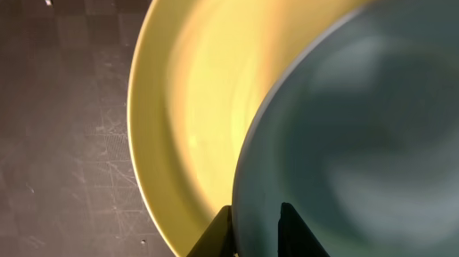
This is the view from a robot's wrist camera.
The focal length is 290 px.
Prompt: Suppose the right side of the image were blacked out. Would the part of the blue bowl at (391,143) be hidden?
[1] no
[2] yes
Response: 2

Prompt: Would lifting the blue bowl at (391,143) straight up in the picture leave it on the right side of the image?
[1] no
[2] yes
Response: 2

